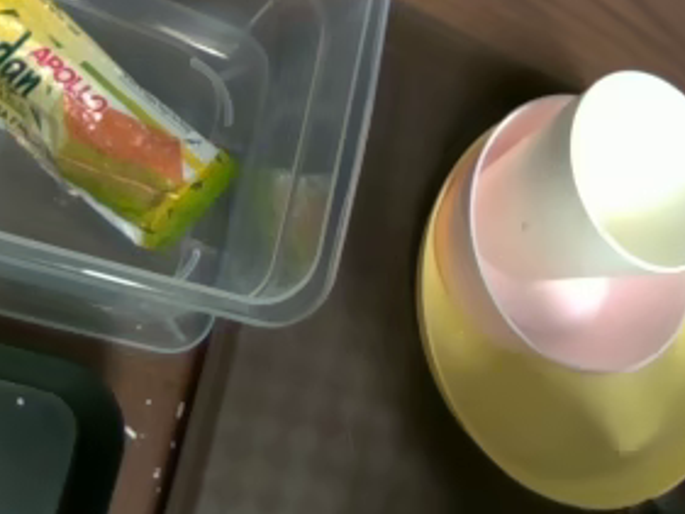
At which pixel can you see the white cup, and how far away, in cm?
[647,169], 31.8 cm

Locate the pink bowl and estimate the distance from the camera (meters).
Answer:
[591, 327], 0.368 meters

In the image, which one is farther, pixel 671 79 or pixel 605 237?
pixel 671 79

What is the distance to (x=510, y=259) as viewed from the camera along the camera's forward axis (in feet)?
1.109

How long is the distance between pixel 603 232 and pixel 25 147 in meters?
0.208

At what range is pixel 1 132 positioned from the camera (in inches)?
11.11

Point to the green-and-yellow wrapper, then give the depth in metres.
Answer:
(49, 84), 0.282 metres

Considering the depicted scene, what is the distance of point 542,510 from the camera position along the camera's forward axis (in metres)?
0.369

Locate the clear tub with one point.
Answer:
[293, 291]

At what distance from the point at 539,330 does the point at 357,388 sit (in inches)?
3.50

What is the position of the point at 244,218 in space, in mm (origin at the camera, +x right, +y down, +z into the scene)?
(-38, -15, 304)

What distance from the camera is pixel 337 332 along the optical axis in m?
0.339

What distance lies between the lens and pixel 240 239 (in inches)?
11.91

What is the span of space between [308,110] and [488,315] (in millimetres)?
115

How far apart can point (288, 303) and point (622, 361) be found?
0.600 feet

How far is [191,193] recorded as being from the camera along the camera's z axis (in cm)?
30.6

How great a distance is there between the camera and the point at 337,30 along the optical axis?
0.266 metres

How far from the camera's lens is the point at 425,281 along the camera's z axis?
1.115 ft

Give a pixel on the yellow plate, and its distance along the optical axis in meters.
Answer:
(588, 434), 0.378 meters

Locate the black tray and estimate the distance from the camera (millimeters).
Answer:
(15, 464), 274 millimeters

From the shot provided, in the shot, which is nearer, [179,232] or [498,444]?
[179,232]

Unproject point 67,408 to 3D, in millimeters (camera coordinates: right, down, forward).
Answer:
(-103, 56, 286)

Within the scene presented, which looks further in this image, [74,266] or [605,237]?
[605,237]
